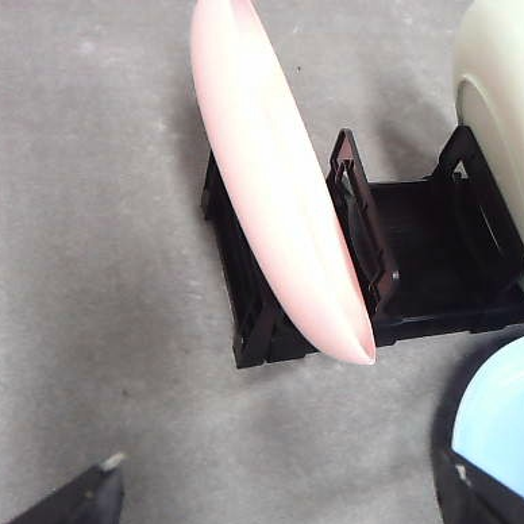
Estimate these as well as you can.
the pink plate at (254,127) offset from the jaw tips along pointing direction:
142 millimetres
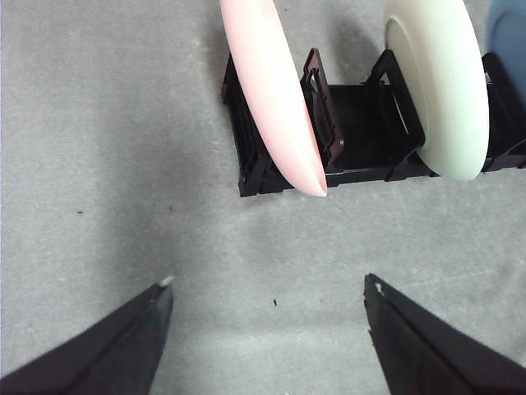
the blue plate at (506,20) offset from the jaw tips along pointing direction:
296 millimetres
